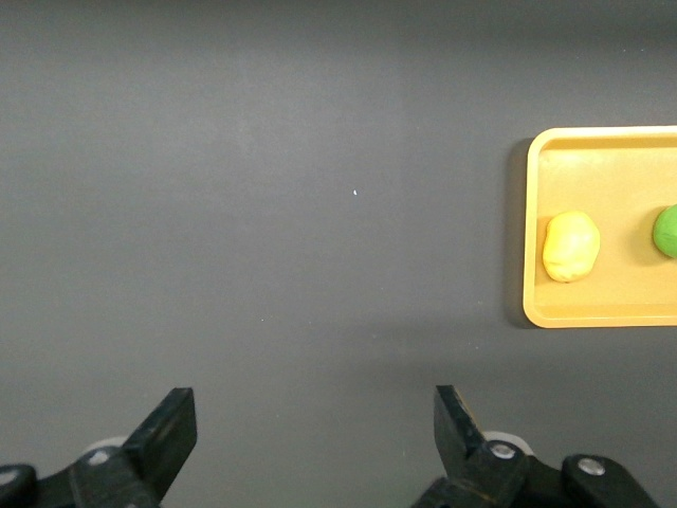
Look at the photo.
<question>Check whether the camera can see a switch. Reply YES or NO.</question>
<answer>NO.</answer>
<question>Depth of the point at column 617, row 259 from the viewer in centimeters? Roughly is fine. Just the number.</question>
<answer>56</answer>
<question>Check whether the distance from the camera to the point at column 459, row 348 is below 40 cm. Reply YES or NO.</question>
<answer>NO.</answer>
<question>So how far away from us is the tray in this picture in centimeters? Roughly is fine. Just the number.</question>
<answer>56</answer>
